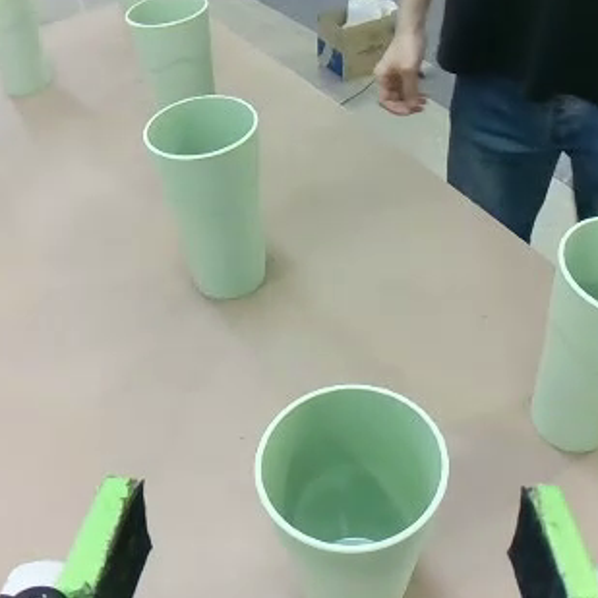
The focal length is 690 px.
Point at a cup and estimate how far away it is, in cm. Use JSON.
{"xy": [347, 506], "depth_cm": 38.1}
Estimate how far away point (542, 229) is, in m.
1.976
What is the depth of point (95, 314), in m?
0.608
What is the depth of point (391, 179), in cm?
70.3
